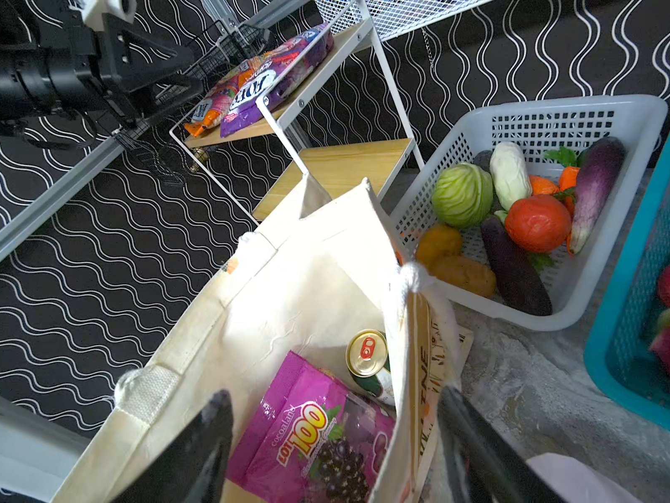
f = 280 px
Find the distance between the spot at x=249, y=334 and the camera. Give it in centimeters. 30.2cm
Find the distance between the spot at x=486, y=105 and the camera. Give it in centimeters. 50.1cm
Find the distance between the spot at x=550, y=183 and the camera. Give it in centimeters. 42.6cm
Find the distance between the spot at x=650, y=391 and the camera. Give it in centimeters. 28.0cm
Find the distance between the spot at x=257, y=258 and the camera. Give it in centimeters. 28.5cm
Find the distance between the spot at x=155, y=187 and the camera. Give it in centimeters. 62.6cm
